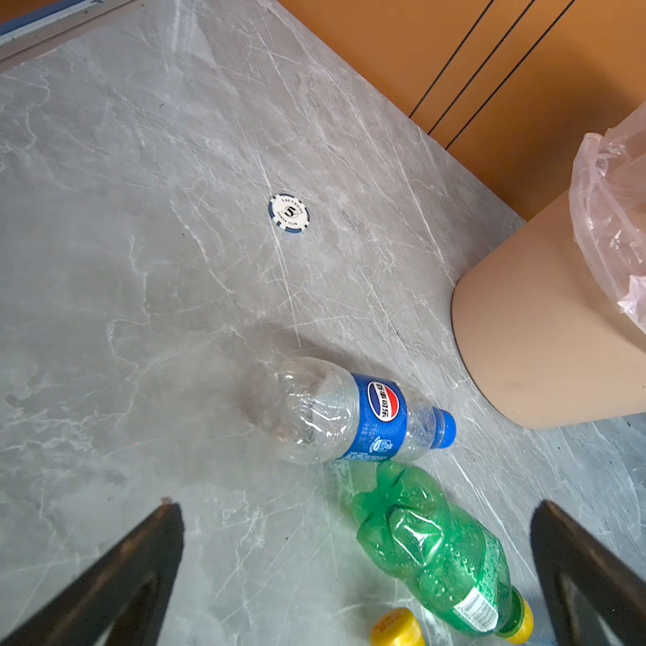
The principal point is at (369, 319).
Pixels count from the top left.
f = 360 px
Where would the bottle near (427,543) be in the camera's coordinate system (x right, y down, z forward)? Give x, y, z in mm. (40, 123, 209)
If the gripper had to move its fingertip point to the blue label, what x, y, z displacement in mm along the camera axes (x right, y down, z forward) would that be? (17, 5, 144)
